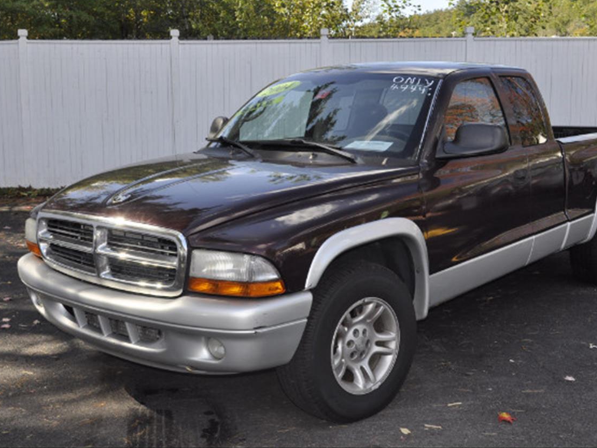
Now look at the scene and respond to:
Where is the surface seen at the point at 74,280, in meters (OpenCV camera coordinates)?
(-1.19, 0.30, 3.99)

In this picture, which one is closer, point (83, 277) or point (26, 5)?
point (83, 277)

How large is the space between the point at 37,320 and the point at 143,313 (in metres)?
2.54

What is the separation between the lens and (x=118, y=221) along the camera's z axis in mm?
3682

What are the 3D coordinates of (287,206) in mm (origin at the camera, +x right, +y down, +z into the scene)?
(-55, -85, 3661)

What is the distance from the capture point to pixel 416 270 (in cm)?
432

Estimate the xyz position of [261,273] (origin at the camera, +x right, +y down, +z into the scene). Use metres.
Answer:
(-0.17, 0.22, 3.42)

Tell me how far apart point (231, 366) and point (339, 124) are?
76.0 inches

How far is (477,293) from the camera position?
6.45 m

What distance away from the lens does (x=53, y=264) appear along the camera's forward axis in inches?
163

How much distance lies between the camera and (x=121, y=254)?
145 inches

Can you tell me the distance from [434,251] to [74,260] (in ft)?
6.62

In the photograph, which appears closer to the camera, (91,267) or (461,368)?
(91,267)

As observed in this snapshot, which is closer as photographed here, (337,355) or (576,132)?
(337,355)

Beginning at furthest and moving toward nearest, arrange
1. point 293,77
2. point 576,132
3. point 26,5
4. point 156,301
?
point 26,5
point 576,132
point 293,77
point 156,301

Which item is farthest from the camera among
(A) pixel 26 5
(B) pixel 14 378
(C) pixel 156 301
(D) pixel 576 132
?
(A) pixel 26 5

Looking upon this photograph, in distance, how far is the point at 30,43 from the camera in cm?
1202

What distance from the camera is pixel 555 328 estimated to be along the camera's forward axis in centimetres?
548

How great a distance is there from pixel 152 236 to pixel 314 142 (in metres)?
1.45

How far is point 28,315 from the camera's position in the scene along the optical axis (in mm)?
5824

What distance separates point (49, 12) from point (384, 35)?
47.3 ft

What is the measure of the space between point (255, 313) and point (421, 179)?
1.47m

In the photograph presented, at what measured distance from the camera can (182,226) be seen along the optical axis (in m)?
3.49
